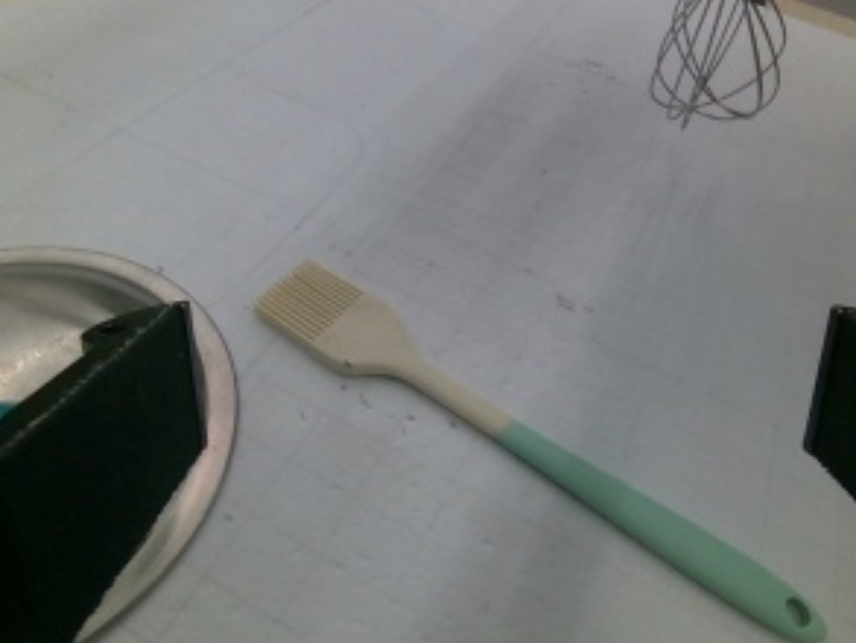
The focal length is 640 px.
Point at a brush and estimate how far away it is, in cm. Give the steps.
Location: (340, 322)
Edge pixels: (276, 286), (811, 605)
Apparent span = √((811 − 276)² + (605 − 286)²) = 623 px
Real span ≈ 19.7 cm
Depth = focal length × real span ÷ apparent span = 640 × 19.7 ÷ 623 = 20.2 cm
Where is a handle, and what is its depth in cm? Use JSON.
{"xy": [714, 565], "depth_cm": 18.6}
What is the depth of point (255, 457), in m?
0.19
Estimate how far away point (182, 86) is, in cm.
31.4
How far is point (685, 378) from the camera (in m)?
0.24
